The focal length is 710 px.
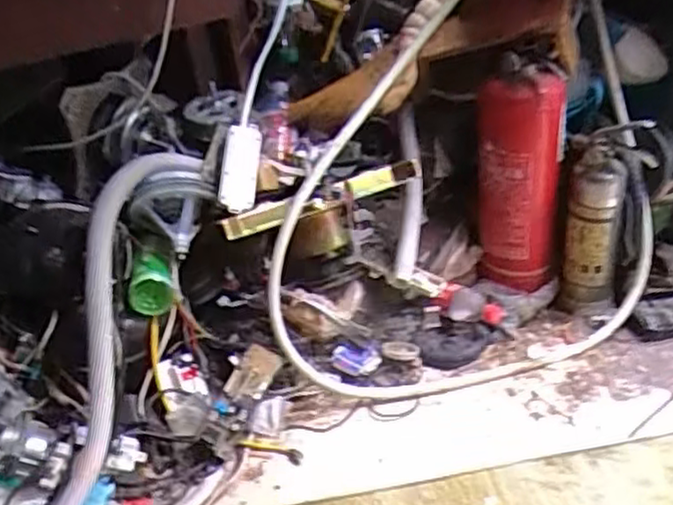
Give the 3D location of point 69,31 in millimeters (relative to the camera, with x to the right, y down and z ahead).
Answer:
(-371, -308, 993)

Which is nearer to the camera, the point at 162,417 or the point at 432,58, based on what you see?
the point at 162,417

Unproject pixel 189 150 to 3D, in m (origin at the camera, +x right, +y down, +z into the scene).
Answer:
(-0.247, -0.172, 1.194)

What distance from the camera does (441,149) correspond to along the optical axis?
1.413m

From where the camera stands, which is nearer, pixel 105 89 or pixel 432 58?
pixel 105 89

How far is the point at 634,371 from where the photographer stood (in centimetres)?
115.5

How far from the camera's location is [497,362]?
1211 mm

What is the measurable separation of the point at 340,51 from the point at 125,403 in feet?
2.274

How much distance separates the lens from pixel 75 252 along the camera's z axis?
3.517 ft

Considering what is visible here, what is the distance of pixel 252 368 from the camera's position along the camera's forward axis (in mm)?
1085

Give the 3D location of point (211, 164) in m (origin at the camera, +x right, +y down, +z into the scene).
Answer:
(-0.198, -0.139, 1.123)

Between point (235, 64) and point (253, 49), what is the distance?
7.2 centimetres

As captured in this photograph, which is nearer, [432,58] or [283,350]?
[283,350]

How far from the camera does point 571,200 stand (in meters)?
1.207

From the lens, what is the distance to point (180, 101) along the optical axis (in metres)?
1.272

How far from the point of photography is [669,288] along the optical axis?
1320 mm

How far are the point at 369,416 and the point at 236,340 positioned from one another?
0.251m

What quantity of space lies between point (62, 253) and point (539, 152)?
2.575ft

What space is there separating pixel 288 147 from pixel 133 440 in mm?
554

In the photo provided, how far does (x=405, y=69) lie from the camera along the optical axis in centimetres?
118.6

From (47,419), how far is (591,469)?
0.911 m
